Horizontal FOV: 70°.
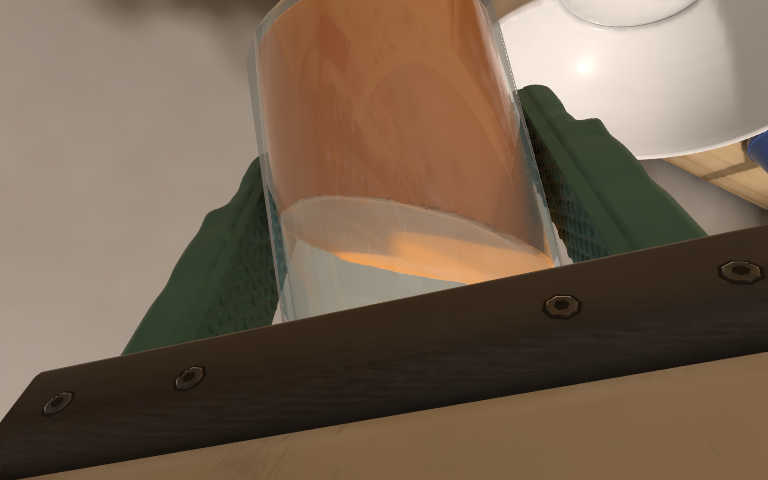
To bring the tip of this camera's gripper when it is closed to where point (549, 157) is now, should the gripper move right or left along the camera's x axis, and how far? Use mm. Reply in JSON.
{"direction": "right", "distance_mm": 33}

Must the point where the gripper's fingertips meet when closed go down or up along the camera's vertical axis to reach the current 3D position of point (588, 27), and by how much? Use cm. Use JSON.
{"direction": "up", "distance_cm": 8.6}

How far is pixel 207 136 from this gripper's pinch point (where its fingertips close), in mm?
169

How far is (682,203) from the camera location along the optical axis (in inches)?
20.17

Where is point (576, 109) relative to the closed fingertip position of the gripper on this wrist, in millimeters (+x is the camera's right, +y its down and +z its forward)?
(105, -47, 134)

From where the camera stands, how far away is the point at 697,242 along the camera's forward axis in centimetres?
7.1

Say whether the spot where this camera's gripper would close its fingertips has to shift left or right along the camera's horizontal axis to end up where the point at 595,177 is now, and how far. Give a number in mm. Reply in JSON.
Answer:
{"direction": "right", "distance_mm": 37}

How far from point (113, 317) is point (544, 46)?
0.880 ft

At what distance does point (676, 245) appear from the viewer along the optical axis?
0.07 metres

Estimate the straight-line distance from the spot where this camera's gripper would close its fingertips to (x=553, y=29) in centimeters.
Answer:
16.3

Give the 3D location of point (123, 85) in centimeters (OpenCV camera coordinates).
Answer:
(-13.9, -8.3, 29.4)

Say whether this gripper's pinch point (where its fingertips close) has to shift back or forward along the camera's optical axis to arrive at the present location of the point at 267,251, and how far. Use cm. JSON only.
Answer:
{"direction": "back", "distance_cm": 3.4}

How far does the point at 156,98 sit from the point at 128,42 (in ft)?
0.11

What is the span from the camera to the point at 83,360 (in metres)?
0.27

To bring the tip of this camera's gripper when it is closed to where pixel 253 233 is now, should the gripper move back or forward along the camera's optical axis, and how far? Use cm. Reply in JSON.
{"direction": "back", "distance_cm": 4.0}

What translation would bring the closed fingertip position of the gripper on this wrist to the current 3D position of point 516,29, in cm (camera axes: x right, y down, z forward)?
(6.2, -8.0, 10.1)

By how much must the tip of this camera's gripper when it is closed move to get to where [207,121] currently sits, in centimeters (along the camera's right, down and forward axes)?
(-10.7, -3.9, 13.0)

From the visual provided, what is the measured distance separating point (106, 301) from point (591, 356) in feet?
0.90

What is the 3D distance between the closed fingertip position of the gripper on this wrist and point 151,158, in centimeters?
17.4

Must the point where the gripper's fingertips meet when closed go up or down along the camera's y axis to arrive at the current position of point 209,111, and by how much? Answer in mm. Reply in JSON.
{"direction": "up", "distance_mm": 45}
